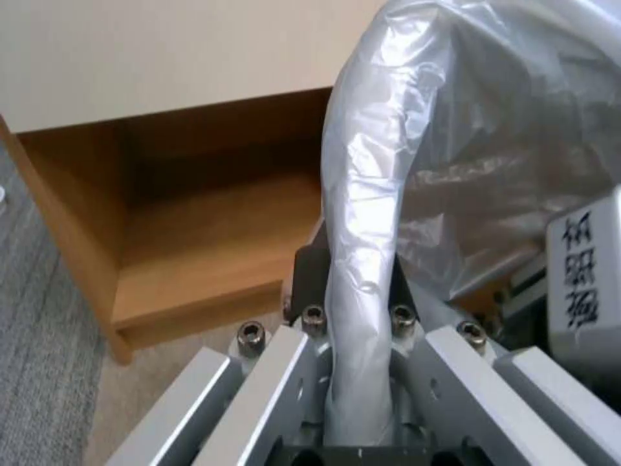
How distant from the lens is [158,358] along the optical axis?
0.464 metres

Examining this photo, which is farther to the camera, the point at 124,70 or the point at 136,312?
the point at 136,312

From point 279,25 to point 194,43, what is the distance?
7.4cm

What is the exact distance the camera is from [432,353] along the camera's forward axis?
8.4cm

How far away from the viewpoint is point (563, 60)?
4.99 inches

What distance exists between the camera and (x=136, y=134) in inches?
24.16

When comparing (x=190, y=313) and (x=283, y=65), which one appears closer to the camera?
(x=283, y=65)

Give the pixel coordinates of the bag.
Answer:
(361,213)

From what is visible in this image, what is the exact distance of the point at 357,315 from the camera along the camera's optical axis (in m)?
0.094

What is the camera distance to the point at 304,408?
9.1cm

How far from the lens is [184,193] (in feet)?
1.901

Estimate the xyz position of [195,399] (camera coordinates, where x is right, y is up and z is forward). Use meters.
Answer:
(-0.028, -0.029, 0.075)

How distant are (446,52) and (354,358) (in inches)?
3.61

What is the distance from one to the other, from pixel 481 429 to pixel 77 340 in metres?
0.577

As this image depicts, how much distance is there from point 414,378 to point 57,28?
0.301 metres

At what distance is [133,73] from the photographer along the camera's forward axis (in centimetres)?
26.7

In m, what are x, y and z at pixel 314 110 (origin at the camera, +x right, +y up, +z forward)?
(0.003, 0.196, 0.681)
